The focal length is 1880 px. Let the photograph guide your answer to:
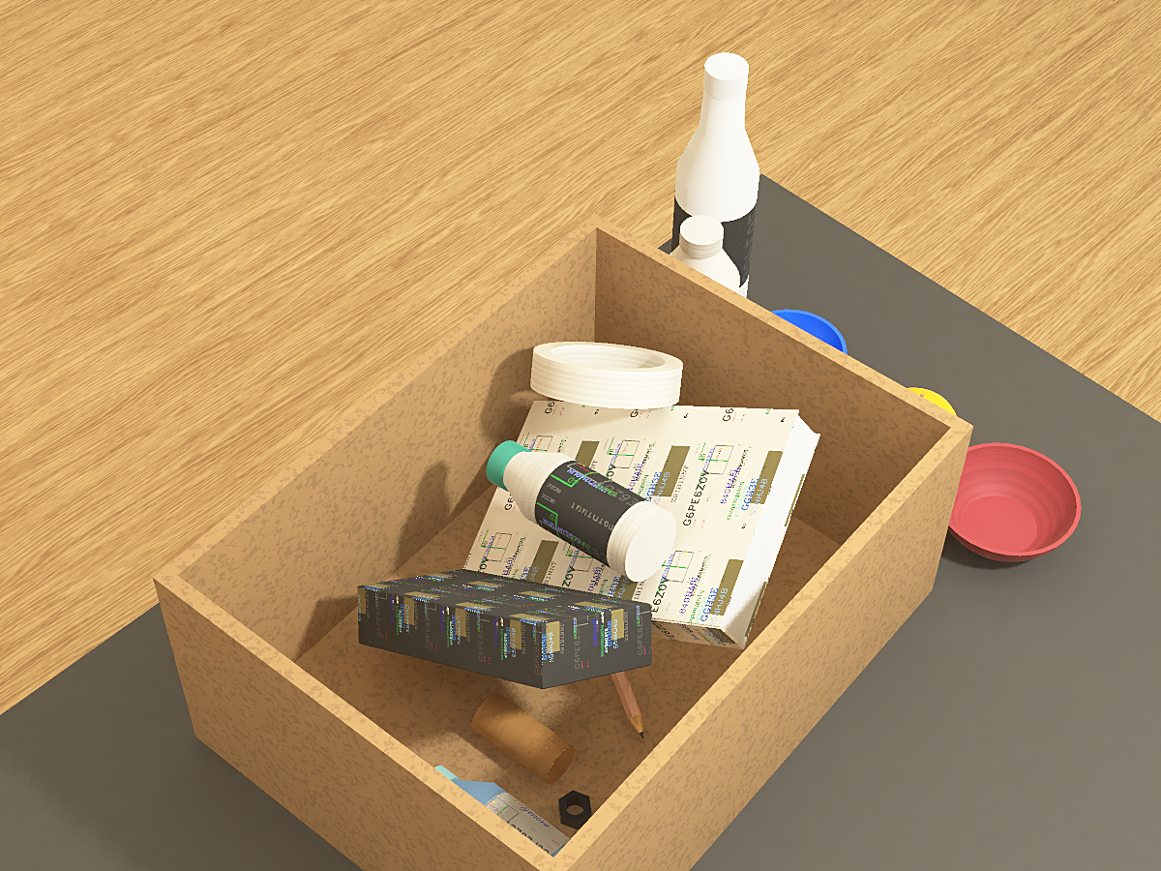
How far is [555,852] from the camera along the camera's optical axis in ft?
3.58

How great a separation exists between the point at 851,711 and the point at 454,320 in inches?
61.79

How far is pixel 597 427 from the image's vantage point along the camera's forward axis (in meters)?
1.25

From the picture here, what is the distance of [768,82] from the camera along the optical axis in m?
3.07

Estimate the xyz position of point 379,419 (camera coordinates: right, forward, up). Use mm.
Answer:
(-125, 1168, 10)

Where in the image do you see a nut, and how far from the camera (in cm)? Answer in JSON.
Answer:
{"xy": [574, 800], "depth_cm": 116.5}

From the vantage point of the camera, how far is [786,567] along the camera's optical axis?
1292 mm

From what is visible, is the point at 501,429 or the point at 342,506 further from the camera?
the point at 501,429

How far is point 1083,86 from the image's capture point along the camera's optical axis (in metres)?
3.07

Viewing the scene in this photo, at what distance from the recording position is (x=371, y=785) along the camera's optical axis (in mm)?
1043

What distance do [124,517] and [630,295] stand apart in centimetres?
135.0

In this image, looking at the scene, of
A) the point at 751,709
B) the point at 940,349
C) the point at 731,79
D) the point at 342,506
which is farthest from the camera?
the point at 940,349

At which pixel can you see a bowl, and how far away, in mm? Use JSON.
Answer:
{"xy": [1013, 503], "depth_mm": 1329}

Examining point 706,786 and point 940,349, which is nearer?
point 706,786

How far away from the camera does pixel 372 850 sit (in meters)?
1.11

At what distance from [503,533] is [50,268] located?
1718 millimetres

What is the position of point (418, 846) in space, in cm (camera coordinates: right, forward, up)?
(-9.1, 105.2, -23.0)

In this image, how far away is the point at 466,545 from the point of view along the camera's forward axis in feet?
4.27

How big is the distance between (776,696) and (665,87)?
2083mm
